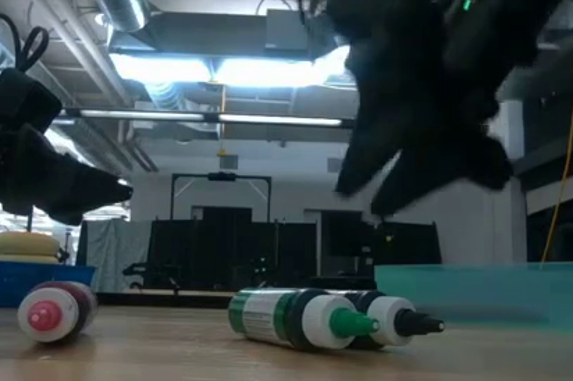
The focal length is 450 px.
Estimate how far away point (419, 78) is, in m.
0.241
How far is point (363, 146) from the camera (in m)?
0.277
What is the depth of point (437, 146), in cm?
31.2
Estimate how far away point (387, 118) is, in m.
0.272
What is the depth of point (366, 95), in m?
0.280
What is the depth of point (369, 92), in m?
0.278
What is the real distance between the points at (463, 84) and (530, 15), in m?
0.051
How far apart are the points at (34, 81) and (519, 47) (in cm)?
35.4
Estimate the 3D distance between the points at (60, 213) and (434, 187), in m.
0.305
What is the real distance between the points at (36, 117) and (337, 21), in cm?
27.6
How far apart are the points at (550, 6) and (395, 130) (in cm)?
12.1
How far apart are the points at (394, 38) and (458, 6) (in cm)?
6.4
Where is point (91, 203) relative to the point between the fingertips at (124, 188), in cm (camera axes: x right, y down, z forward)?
-3.3, 1.1, 1.5
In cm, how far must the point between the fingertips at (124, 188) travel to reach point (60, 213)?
6.7
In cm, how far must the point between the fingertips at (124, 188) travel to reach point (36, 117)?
10.6
